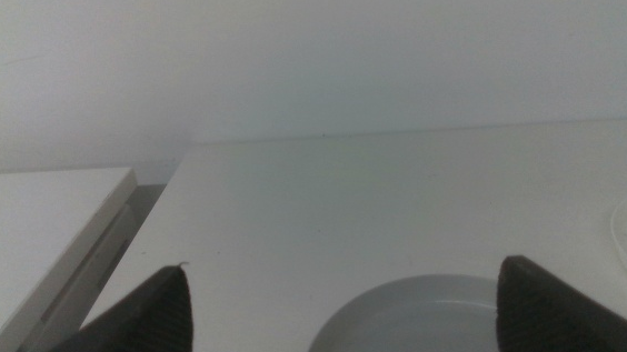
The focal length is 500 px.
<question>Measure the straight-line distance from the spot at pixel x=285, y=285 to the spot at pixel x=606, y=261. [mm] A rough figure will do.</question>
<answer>248 mm.</answer>
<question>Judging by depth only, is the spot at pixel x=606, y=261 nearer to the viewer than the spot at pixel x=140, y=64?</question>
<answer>Yep.</answer>
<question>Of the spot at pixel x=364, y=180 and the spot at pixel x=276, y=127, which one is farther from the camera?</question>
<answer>The spot at pixel x=276, y=127.</answer>
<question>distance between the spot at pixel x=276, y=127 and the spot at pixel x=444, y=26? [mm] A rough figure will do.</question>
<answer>233 mm.</answer>
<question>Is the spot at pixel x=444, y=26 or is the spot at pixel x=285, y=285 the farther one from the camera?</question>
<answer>The spot at pixel x=444, y=26.</answer>
